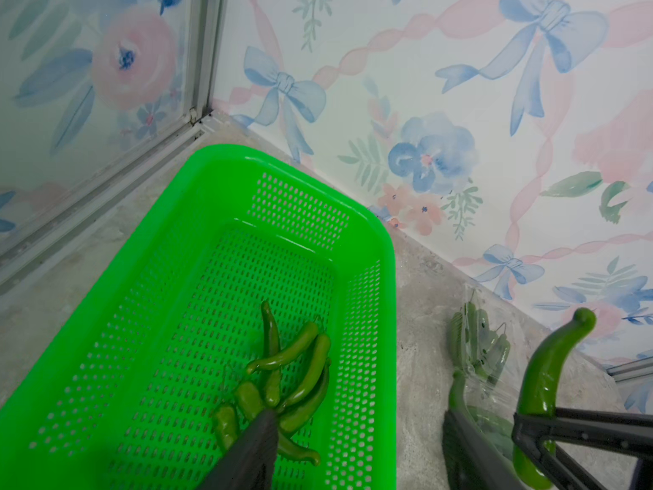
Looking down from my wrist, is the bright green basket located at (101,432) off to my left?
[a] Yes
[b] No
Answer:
[a] Yes
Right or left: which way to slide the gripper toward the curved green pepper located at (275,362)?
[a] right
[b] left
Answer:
[b] left
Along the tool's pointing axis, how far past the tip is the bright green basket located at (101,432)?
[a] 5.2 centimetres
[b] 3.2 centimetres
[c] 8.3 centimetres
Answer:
[c] 8.3 centimetres
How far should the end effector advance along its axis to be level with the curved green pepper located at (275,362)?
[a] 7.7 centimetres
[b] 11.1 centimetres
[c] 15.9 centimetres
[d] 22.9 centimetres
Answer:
[c] 15.9 centimetres
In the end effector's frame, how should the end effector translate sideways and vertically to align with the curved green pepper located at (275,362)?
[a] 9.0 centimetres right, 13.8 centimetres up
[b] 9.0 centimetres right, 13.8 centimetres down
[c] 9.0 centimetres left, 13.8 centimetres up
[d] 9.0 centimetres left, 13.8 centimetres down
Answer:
[d] 9.0 centimetres left, 13.8 centimetres down
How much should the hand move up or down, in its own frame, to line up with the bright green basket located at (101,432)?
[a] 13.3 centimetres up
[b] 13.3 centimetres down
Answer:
[b] 13.3 centimetres down
